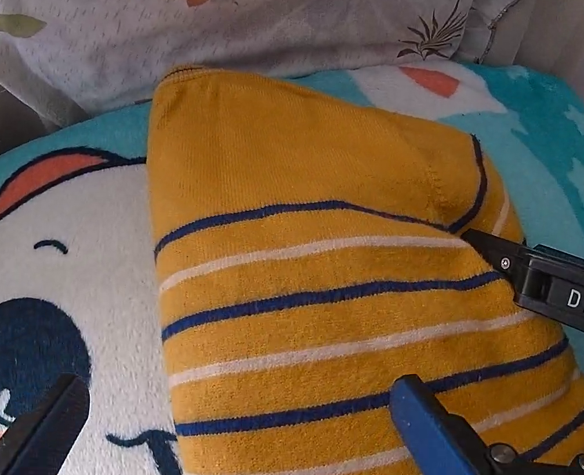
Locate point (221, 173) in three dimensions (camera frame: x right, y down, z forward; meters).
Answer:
(-0.033, -0.031, 0.165)

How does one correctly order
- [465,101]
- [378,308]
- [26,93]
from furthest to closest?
[465,101] > [26,93] > [378,308]

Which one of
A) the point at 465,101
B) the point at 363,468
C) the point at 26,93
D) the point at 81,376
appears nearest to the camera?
the point at 363,468

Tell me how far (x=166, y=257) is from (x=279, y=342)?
0.064 meters

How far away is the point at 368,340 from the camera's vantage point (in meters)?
0.124

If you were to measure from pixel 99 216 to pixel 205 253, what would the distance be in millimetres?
122

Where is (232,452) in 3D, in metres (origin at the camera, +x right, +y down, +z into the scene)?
(-0.019, 0.074, 0.106)

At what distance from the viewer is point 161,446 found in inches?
6.13

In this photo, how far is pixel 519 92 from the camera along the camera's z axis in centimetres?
30.4

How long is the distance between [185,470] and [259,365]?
0.176 feet

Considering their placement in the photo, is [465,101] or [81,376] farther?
[465,101]

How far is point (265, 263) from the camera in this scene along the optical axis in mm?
138

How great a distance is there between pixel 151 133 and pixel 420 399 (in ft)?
0.633

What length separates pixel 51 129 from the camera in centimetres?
27.7

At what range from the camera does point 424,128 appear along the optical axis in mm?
205

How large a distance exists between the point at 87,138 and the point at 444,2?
31.5cm

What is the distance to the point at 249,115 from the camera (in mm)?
196

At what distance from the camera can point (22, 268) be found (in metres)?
0.195

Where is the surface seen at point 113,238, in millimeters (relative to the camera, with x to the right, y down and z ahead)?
(-114, -1, 209)

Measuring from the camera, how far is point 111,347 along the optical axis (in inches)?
6.99

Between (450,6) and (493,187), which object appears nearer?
(493,187)

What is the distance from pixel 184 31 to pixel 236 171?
4.97 inches

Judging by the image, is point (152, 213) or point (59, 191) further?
point (59, 191)
